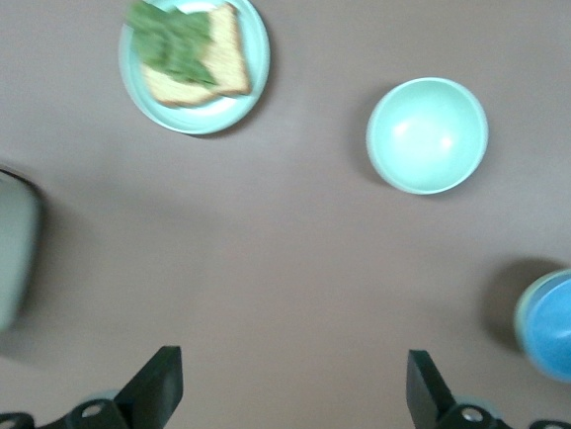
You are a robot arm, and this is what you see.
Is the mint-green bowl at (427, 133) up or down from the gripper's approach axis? up
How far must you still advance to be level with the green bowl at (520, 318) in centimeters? 30.1cm
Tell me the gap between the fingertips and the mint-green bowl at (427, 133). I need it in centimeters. 40.6cm
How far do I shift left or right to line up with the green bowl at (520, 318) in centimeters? right by 25.8cm
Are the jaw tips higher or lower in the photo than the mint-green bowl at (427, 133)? lower
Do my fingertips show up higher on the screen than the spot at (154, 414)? yes
